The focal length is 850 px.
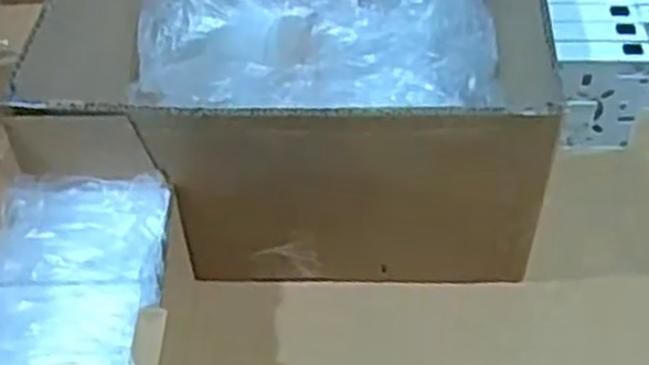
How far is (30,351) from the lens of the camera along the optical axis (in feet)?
1.354

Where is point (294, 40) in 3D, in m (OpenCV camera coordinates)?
(-0.026, -0.120, 0.710)

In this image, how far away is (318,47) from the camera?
69.7cm

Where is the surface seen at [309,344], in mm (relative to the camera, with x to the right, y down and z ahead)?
(-9, 100, 529)

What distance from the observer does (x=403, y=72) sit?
0.651 m

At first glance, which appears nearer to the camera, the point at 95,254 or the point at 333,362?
the point at 95,254

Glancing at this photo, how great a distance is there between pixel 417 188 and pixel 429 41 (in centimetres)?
21.1

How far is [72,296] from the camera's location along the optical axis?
428mm

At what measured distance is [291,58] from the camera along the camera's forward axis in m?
0.687

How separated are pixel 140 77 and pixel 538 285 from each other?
34.4 centimetres

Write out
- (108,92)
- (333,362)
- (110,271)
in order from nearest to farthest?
(110,271)
(333,362)
(108,92)

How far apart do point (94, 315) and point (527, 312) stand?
26.7cm

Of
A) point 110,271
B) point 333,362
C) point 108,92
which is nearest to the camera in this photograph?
point 110,271

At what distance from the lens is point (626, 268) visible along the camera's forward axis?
0.559 m

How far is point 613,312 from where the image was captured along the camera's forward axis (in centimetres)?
53.8

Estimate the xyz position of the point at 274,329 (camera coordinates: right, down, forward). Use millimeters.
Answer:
(-32, 92, 540)

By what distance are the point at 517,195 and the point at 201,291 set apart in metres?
0.212

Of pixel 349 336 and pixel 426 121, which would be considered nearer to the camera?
pixel 426 121

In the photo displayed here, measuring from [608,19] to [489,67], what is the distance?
0.092m

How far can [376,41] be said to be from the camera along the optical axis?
0.688m

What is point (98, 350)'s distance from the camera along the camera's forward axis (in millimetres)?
414

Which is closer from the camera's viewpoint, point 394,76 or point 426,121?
point 426,121

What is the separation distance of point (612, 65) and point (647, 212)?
104 mm
